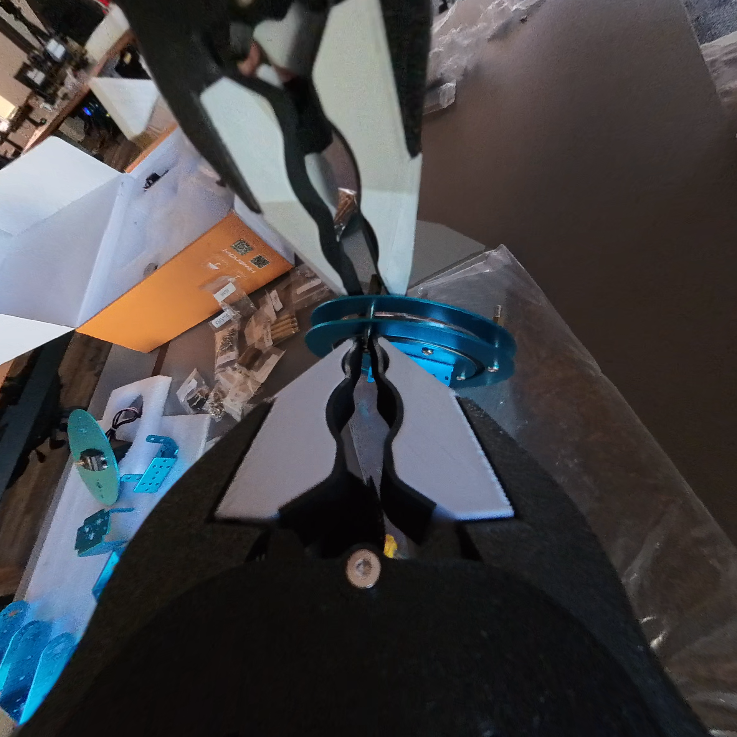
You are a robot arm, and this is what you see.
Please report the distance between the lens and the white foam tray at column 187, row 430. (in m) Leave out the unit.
0.350
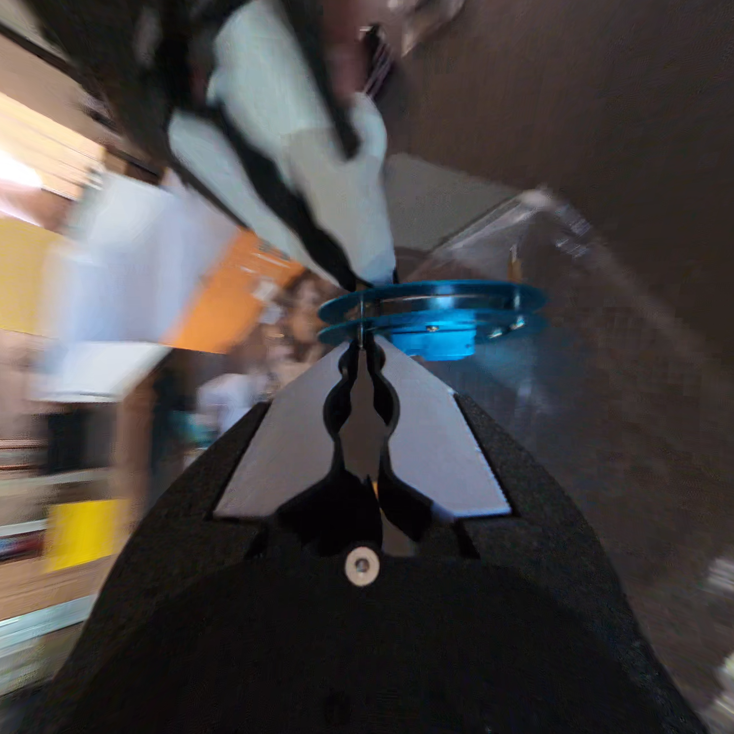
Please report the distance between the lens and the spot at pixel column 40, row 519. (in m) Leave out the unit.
3.161
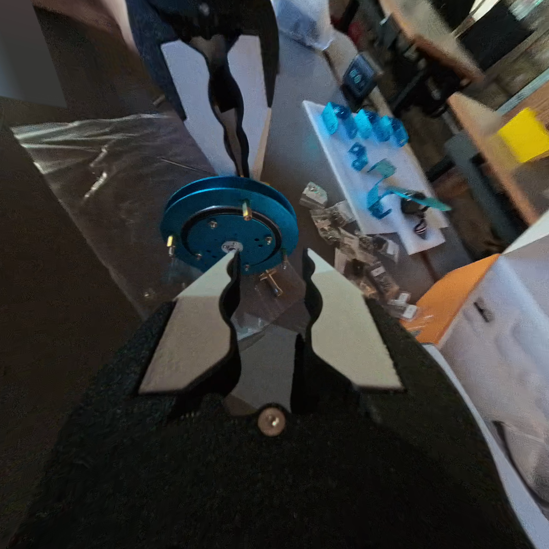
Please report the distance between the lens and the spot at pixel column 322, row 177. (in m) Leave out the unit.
0.407
